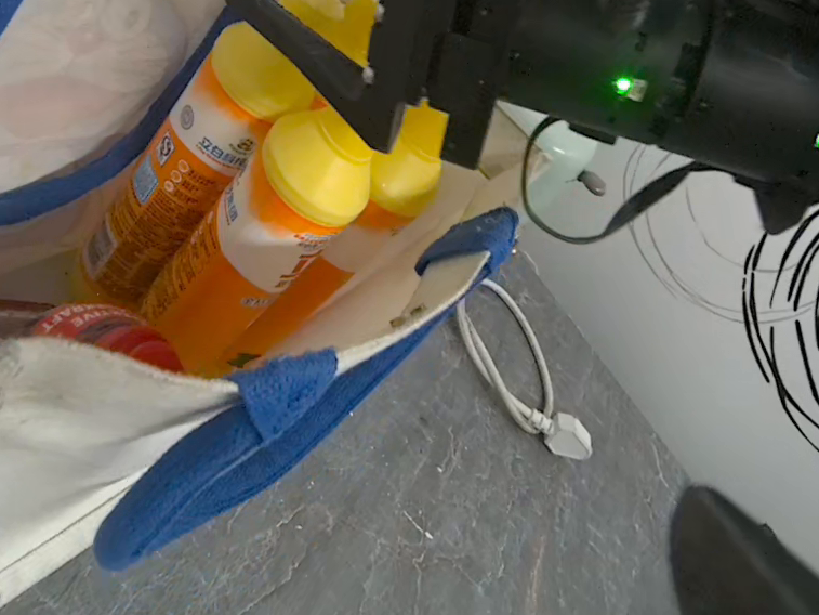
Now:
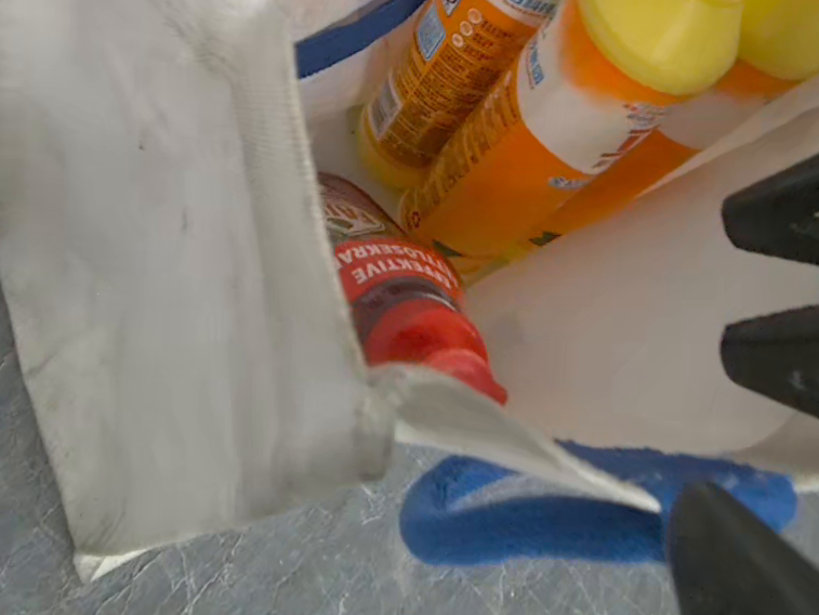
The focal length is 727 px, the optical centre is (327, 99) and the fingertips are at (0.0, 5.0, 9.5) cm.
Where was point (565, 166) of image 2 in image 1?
[254, 287]
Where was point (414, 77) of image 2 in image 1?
[130, 218]
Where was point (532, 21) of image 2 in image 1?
[229, 171]
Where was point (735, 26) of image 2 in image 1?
[366, 178]
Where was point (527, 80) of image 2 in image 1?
[225, 218]
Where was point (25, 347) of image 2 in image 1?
out of view
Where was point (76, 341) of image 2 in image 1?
out of view
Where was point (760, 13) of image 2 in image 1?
[382, 169]
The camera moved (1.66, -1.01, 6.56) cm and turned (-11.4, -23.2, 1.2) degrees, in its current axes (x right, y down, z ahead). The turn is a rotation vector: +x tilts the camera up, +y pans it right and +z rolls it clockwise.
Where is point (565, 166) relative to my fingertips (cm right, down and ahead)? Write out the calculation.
Match in image 1: (254, 287)
Lens distortion: small, but non-square pixels can throw off triangulation
Depth by eye ≈ 27.3 cm
Right of the camera ≈ 8.9 cm
Down from the camera ≈ 2.3 cm
Offset = (right, down, depth) - fingertips = (8.9, 2.3, 27.3) - (0.0, 5.0, 9.5) = (8.9, -2.7, 17.8) cm
Between the fingers? no
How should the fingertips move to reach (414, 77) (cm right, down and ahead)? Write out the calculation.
Match in image 1: (130, 218)
Lens distortion: small, but non-square pixels can throw off triangulation
Depth by eye ≈ 33.9 cm
Right of the camera = (x - centre x) · depth / focal length = (414 - 327) · 33.9 / 727 = 4.1 cm
Down from the camera = (y - centre y) · depth / focal length = (77 - 99) · 33.9 / 727 = -1.0 cm
Offset = (right, down, depth) - fingertips = (4.1, -1.0, 33.9) - (0.0, 5.0, 9.5) = (4.1, -6.0, 24.4) cm
Between the fingers? no
